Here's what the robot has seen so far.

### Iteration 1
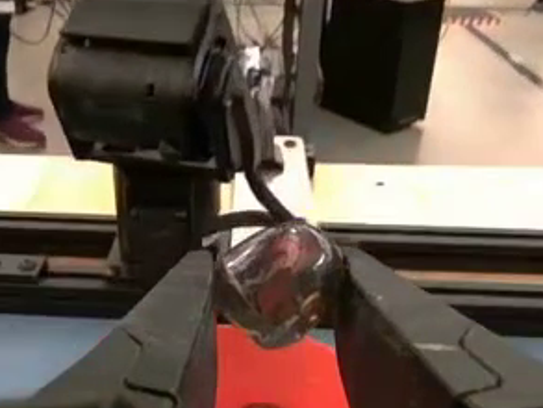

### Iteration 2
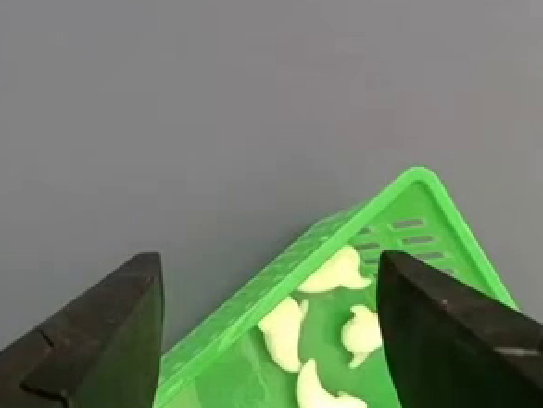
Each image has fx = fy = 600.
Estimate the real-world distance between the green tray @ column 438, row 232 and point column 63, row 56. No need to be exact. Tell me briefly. roughly 14 cm
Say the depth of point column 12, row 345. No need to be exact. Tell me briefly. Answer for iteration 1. About 29 cm.
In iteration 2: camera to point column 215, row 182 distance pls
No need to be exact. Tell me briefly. About 23 cm from the camera.
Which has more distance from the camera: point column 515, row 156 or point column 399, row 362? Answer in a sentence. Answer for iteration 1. Point column 515, row 156 is the farther one.
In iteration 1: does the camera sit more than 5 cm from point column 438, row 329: Yes
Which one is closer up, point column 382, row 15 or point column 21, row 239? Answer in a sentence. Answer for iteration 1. I'd say point column 21, row 239.
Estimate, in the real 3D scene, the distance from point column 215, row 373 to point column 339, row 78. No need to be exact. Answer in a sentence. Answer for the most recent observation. It comes to 13 cm.
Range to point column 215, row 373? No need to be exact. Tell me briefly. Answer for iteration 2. Estimated at 22 cm.
